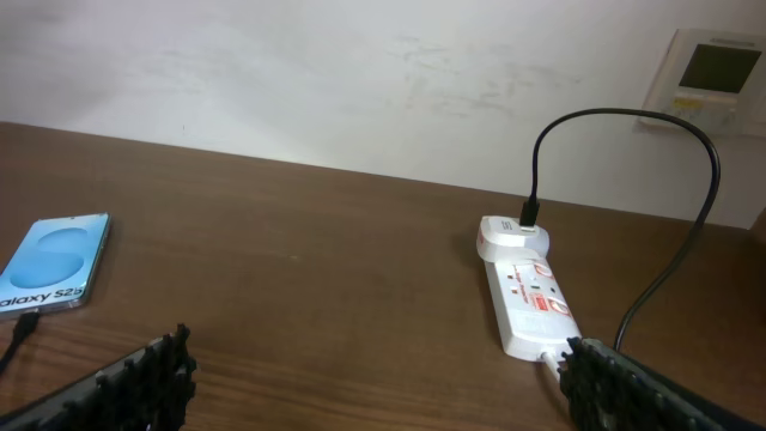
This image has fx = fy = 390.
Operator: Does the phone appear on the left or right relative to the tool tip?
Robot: Left
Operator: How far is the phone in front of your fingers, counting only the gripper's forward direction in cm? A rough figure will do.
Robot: Roughly 21 cm
